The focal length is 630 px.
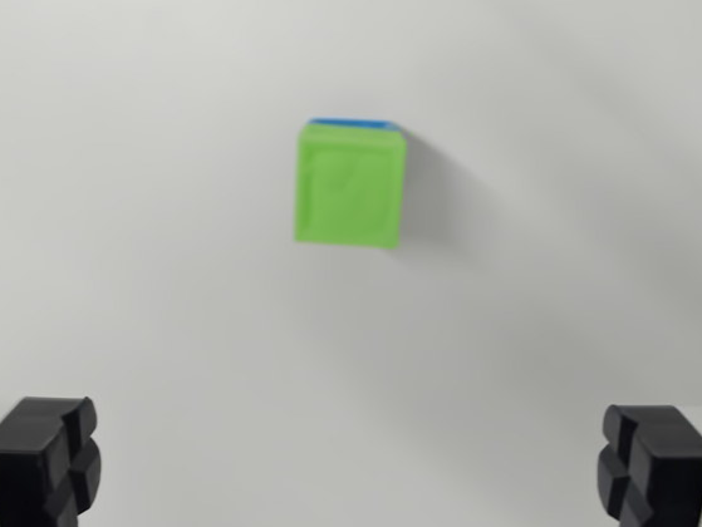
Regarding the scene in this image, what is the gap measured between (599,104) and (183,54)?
26.5cm

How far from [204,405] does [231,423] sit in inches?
0.95

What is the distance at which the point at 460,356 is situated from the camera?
0.456 metres

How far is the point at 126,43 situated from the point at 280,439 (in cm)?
29.4

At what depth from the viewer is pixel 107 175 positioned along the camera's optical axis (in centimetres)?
42.3

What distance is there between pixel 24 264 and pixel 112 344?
3.15 inches

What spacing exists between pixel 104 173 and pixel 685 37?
1.245 feet

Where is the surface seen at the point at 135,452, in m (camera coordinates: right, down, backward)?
(-0.161, 0.141, -0.483)

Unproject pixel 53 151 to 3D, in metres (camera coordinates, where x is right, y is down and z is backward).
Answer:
(-0.194, -0.073, -0.419)

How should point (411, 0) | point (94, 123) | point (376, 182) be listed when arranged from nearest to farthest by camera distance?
point (376, 182), point (411, 0), point (94, 123)

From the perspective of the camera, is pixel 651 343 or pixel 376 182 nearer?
pixel 376 182

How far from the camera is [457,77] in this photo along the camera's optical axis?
40.1 centimetres

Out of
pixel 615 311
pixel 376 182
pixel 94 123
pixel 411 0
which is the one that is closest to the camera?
pixel 376 182

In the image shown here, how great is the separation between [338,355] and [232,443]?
0.107 metres

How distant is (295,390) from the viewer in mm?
467

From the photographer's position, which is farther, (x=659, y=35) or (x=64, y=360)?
(x=64, y=360)

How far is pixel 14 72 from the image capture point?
405mm

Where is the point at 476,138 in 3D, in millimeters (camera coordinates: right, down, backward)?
(82, -81, -411)

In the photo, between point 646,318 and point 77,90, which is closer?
point 77,90

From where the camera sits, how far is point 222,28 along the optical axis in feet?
1.295

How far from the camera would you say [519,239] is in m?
0.430

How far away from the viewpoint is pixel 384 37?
0.394m

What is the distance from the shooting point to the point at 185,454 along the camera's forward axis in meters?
0.483
